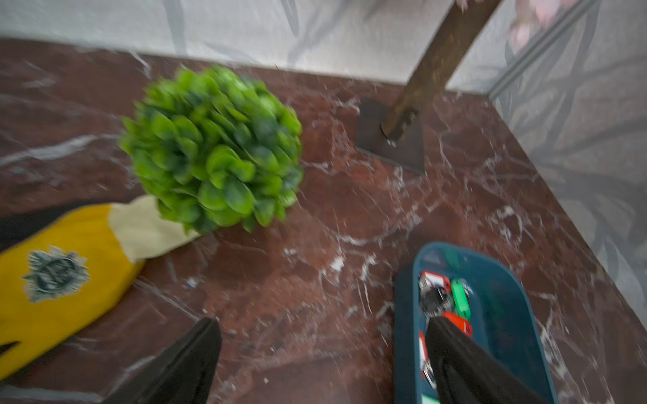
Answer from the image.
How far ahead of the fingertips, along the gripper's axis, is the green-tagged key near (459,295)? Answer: Something like 175 mm.
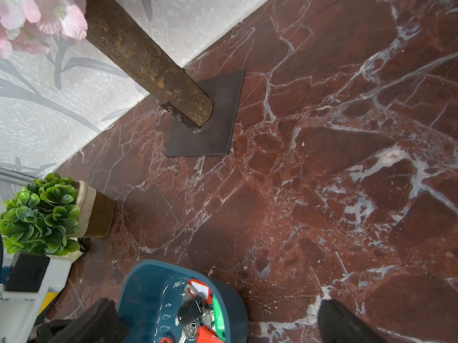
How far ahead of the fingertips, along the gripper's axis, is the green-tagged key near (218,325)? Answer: Something like 95 mm.
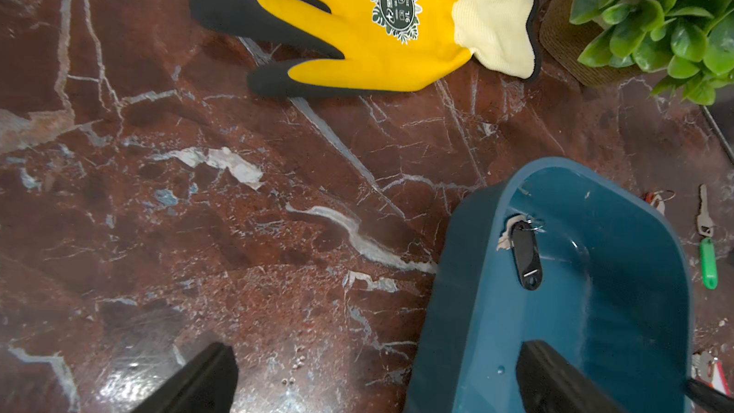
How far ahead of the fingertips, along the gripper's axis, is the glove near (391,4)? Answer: Something like 162 mm.
